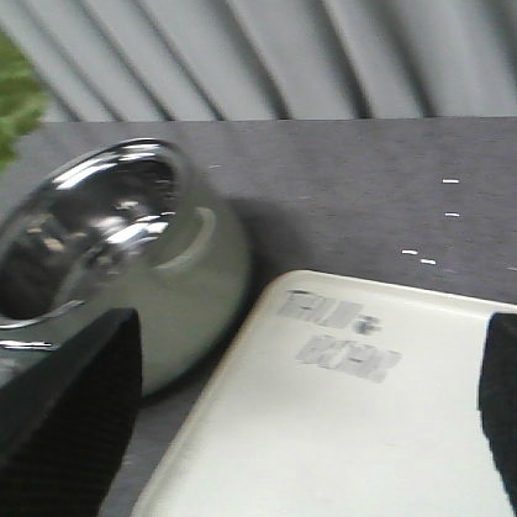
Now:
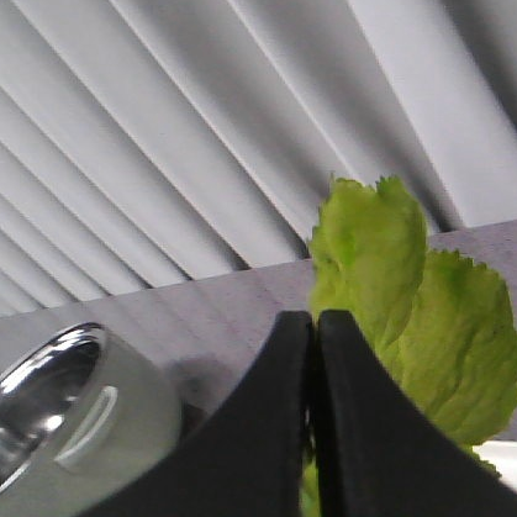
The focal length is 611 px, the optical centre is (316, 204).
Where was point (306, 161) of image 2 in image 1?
[408, 12]
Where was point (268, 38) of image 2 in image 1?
out of view
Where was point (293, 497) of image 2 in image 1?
on the gripper
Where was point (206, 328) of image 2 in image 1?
[251, 171]
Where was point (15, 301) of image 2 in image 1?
hidden
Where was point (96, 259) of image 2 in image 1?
[118, 80]
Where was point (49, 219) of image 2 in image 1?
[76, 25]
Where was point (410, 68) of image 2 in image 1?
out of view
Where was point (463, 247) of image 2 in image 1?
out of view
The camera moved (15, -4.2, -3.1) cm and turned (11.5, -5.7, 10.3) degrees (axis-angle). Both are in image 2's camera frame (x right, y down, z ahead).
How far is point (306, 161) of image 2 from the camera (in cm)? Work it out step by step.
In image 1: (408, 12)
Lens distortion: small
Corrected for the turn = (408, 12) rotated by (-11.5, 5.7, -10.3) degrees = (441, 120)
Shift in x = 441 − 306 = 135 px
Pixels from centre = 441 − 316 = 125 px
Depth = (focal length × move right − pixels from centre × move ahead) / shift = (611 × 15 − 125 × (-3.1)) / 135 = (9165 − (-387.5)) / 135 = 9552.5 / 135 = 70.8 cm
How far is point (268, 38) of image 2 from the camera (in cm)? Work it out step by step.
In image 1: out of view, so can't triangulate
Depth ≈ 56.4 cm
